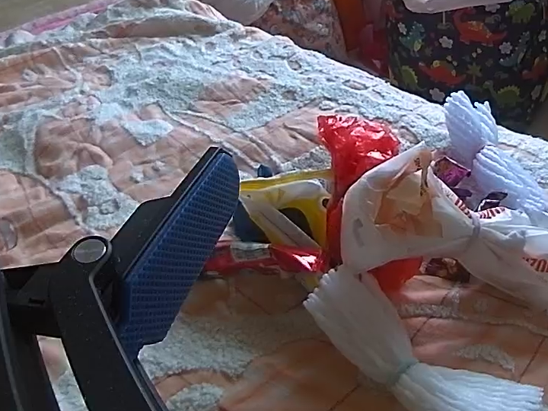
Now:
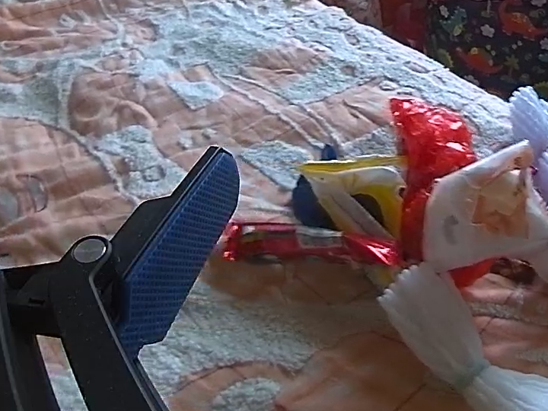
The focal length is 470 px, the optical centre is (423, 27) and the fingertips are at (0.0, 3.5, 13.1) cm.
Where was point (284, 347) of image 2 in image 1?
[227, 355]
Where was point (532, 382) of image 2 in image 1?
[461, 377]
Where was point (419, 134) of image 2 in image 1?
[341, 147]
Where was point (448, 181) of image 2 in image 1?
[355, 187]
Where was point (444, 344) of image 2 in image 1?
[369, 344]
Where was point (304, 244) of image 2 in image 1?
[238, 258]
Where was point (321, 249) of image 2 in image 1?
[253, 261]
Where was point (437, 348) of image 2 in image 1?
[363, 348]
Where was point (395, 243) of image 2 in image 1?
[322, 252]
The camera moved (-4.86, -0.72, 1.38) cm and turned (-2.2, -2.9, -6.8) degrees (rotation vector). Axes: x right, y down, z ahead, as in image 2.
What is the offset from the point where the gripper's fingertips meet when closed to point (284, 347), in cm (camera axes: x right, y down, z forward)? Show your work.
Same point in image 1: (227, 355)
Lens distortion: too large to triangulate
Estimated depth: about 20.7 cm
Right of the camera: about -7.7 cm
Down from the camera: about 17.7 cm
Offset = (right, down, depth) - fingertips = (-7.7, 17.7, 20.7) - (0.0, 3.5, 13.1) = (-7.7, 14.2, 7.6) cm
Is that point where the fingertips would close? no
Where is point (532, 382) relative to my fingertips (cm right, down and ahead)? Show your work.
Same point in image 1: (461, 377)
Lens distortion: too large to triangulate
Estimated depth: about 18.8 cm
Right of the camera: about 5.7 cm
Down from the camera: about 18.5 cm
Offset = (right, down, depth) - fingertips = (5.7, 18.5, 18.8) - (0.0, 3.5, 13.1) = (5.7, 15.0, 5.7) cm
Is that point where the fingertips would close? no
